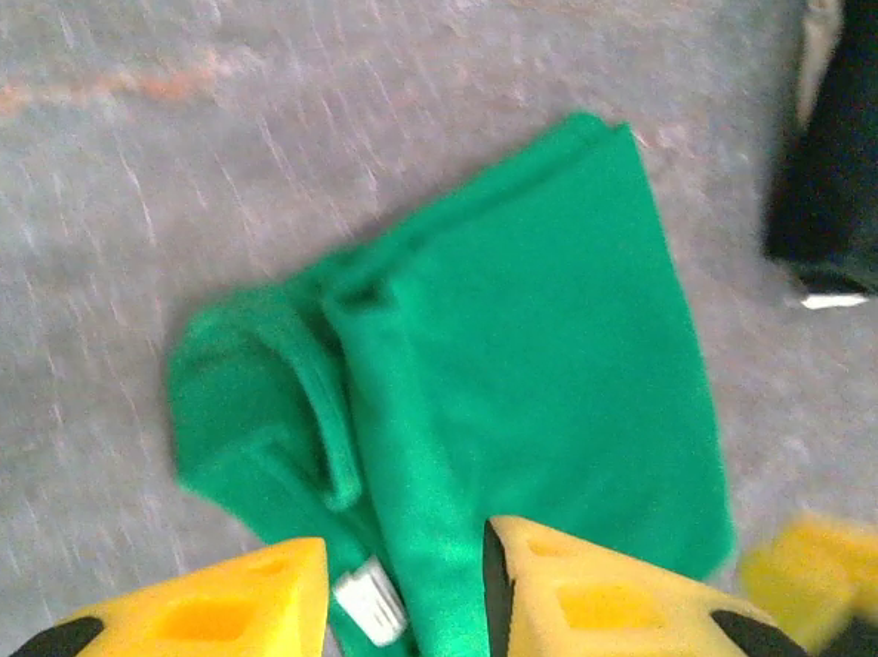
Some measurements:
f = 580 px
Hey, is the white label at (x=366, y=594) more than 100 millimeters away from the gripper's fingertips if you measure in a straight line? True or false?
True.
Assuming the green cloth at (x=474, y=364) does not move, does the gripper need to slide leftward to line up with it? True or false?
False.
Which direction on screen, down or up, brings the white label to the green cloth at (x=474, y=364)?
Up.
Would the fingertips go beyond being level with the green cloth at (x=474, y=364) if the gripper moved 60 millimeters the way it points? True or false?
False.
